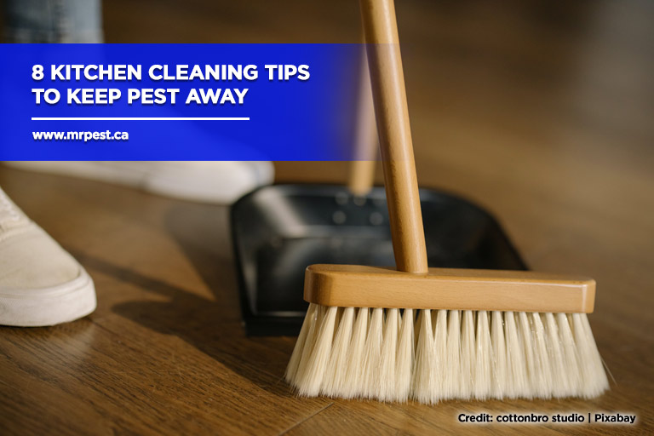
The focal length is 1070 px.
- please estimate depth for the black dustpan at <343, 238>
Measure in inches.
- 49.0 inches.
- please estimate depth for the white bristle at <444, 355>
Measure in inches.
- 35.2 inches.
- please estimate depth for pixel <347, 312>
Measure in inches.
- 34.7 inches.
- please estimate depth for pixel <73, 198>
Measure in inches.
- 49.6 inches.
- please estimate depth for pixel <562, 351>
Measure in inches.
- 36.0 inches.
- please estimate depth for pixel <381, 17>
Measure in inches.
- 35.4 inches.
